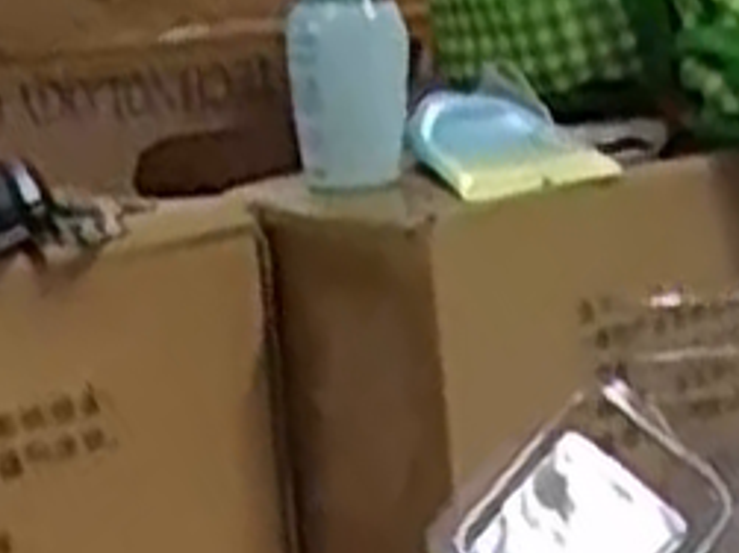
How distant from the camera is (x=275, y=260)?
667 millimetres

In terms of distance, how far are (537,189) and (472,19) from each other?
0.506 ft

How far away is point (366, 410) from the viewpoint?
2.174ft

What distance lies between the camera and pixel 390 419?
2.175 ft

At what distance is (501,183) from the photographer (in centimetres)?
67.6

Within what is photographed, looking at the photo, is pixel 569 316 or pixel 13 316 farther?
pixel 569 316

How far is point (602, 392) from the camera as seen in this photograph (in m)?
0.683

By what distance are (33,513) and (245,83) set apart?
0.319m

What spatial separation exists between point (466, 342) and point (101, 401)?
0.371 feet

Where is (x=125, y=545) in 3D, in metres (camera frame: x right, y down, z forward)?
(-0.075, 0.083, 0.641)

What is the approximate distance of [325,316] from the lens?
0.664 metres

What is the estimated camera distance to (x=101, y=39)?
88.0 cm

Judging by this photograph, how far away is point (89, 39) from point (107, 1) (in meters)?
0.020

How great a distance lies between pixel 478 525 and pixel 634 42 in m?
0.226

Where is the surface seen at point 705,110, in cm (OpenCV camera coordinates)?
(11.8, -5.8, 72.4)

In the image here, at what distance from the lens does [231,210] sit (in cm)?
66.7

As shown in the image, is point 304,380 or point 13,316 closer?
point 13,316

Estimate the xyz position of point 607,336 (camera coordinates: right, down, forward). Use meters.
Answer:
(0.079, 0.020, 0.683)

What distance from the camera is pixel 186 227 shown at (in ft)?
2.121

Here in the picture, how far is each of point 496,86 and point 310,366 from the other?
0.157m
